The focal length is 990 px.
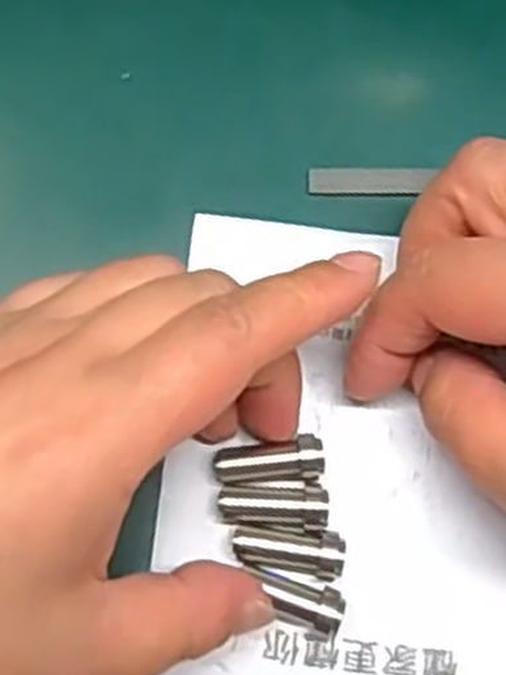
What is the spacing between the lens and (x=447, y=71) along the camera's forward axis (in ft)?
0.930

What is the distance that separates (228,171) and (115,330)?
8.2 cm

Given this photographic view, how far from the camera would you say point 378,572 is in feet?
0.824

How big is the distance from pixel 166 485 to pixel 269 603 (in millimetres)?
41

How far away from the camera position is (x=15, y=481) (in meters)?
0.187

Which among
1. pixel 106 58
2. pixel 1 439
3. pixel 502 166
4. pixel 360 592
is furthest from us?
pixel 106 58

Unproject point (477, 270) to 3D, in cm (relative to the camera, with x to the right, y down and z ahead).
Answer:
(4.7, -1.4, 20.9)

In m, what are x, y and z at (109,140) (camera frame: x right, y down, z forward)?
(-0.040, -0.055, 0.272)

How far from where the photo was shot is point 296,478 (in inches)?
9.74

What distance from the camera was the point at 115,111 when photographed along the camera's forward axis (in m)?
0.274

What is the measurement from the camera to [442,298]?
214mm

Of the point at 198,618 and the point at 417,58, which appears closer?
the point at 198,618

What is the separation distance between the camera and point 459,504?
0.837ft

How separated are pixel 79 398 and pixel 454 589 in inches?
4.44

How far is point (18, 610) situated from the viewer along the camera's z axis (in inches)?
7.57

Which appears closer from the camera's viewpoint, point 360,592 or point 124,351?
point 124,351

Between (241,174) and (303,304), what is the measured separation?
7.3 centimetres

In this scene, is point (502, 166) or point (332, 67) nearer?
point (502, 166)

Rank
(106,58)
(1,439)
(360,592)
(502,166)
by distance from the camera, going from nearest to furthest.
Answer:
(1,439)
(502,166)
(360,592)
(106,58)

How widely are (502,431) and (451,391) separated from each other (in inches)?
0.65

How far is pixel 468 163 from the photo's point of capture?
0.730 ft

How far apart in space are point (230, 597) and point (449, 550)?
0.060m

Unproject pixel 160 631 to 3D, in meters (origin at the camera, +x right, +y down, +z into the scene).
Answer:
(-0.019, 0.061, 0.213)
